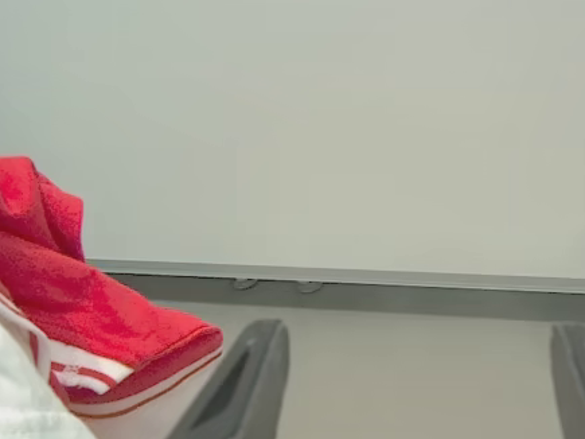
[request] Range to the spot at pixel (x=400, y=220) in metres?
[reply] 0.706 metres
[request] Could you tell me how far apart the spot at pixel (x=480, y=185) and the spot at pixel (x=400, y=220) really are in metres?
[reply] 0.098 metres
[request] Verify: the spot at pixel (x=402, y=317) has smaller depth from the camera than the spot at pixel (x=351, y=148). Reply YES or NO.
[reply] NO
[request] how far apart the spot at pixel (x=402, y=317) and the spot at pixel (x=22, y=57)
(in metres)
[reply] 0.503 metres
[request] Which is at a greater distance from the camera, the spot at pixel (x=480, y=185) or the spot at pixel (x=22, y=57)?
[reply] The spot at pixel (x=22, y=57)
